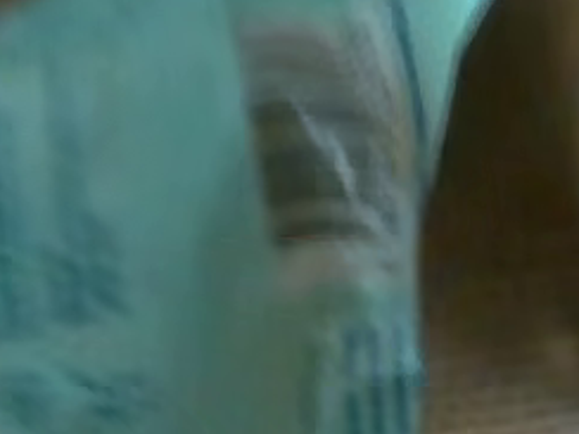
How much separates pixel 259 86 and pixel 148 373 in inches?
1.10

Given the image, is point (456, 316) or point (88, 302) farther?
point (456, 316)

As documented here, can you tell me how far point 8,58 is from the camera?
2.87 inches

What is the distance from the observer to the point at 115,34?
0.072 m

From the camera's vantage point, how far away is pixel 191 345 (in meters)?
0.070

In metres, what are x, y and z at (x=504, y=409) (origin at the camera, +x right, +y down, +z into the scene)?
(0.031, 0.028, 0.110)

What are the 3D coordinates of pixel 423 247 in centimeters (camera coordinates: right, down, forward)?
(1.8, 0.4, 10.5)

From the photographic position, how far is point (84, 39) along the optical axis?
0.072 metres

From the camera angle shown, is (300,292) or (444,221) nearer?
(300,292)

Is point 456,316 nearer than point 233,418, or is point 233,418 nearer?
point 233,418

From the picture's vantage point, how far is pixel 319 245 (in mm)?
72

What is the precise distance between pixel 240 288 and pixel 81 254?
0.047 ft

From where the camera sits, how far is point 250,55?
0.070 metres

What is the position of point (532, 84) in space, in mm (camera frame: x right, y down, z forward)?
(31, -17, 96)

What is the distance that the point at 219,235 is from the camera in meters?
0.069

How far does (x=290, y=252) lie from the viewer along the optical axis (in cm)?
7.1

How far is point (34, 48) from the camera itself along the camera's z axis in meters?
0.073

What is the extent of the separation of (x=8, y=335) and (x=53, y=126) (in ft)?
0.063

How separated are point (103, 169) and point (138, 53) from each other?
1.1cm
